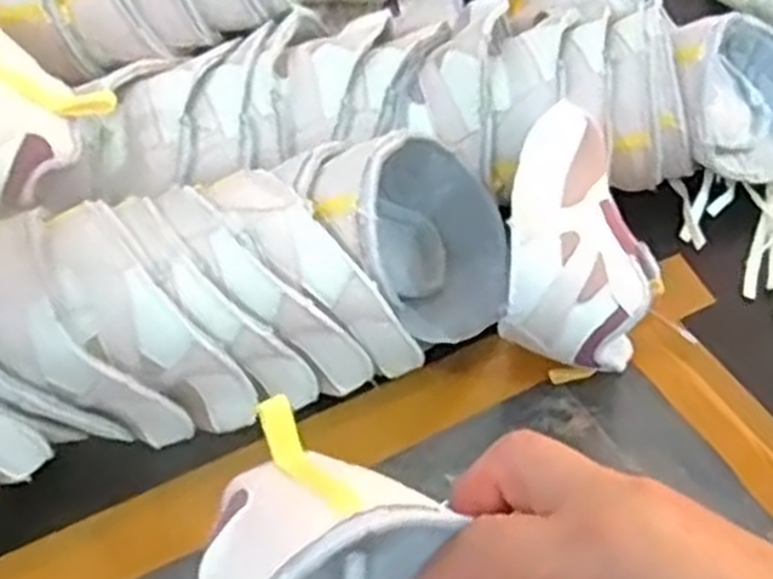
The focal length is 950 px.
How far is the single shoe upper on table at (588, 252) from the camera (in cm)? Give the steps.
Edges: (583, 109), (561, 365)
Actual size ~ 12.8 cm
Size in the image = sqrt((583 - 561)**2 + (365 - 109)**2) = 257 px
Distance from the camera = focal length * actual size / size in the image = 950 * 12.8 / 257 = 47.3 cm
